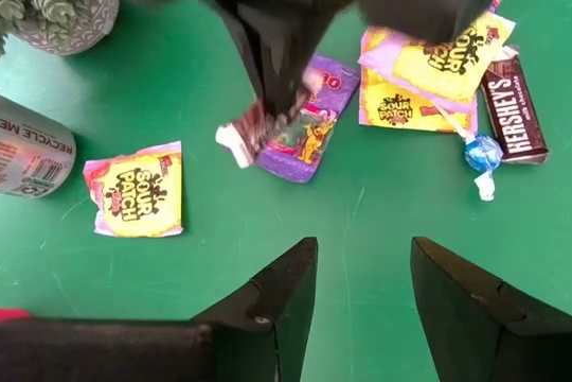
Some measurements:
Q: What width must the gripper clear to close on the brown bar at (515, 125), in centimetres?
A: about 2.8 centimetres
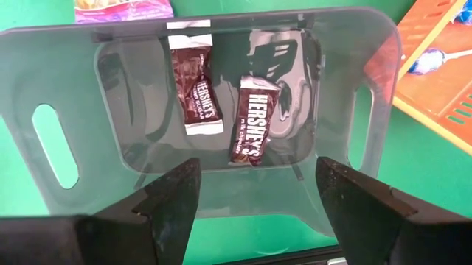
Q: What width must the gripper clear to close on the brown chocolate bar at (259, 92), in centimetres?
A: about 2.7 centimetres
